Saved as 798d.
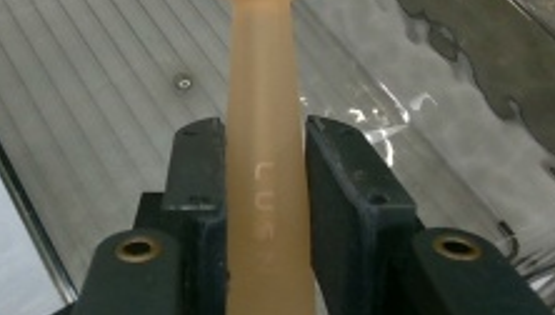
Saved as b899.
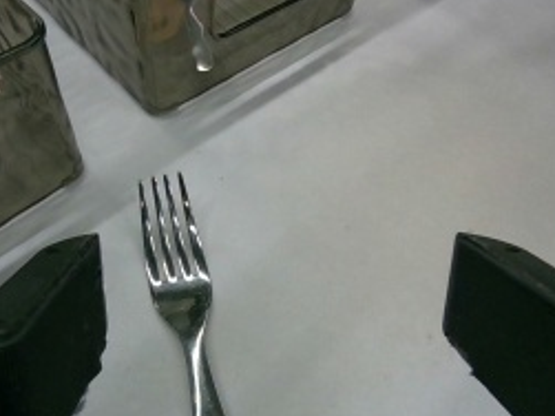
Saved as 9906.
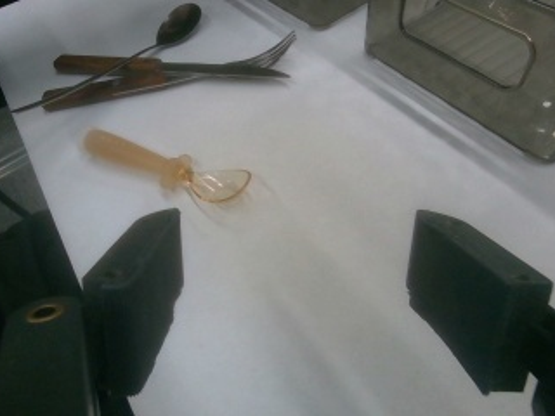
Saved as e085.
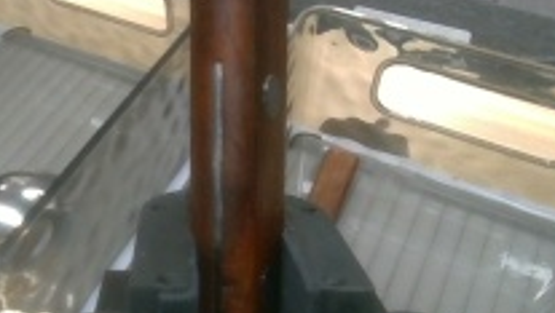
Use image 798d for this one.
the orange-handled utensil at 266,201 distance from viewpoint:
84 millimetres.
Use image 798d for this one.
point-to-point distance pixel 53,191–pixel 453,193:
153 millimetres.
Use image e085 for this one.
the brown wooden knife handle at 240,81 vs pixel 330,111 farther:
Pixel 330,111.
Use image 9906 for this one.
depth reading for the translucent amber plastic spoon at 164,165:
234 millimetres.
